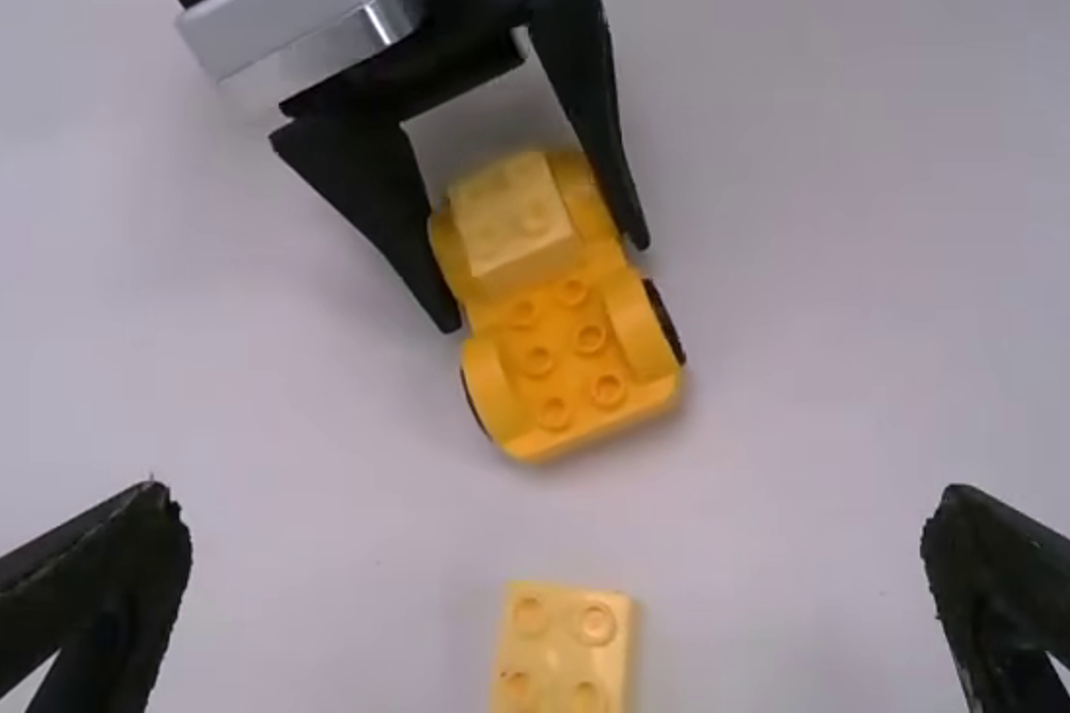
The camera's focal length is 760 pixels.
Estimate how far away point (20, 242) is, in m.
0.326
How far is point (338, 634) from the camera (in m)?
0.215
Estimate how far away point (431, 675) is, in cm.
20.3
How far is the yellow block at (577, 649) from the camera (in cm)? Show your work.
Actual size: about 3.2 cm
Edges: (499, 647), (630, 651)
Apparent size = sqrt((630 - 499)^2 + (651 - 647)^2) = 131 px
Depth = focal length * actual size / apparent size = 760 * 3.2 / 131 = 18.6 cm
